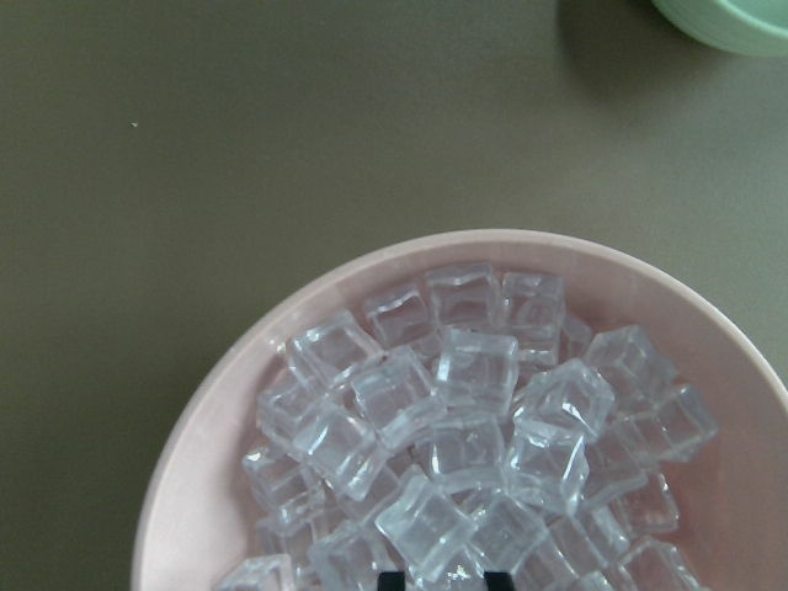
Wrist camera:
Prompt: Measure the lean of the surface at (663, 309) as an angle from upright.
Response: about 11 deg

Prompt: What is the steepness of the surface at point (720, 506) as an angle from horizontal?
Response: about 78 deg

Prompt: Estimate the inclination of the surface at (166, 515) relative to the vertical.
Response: about 12 deg

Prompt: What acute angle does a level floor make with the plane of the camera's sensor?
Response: about 4 deg

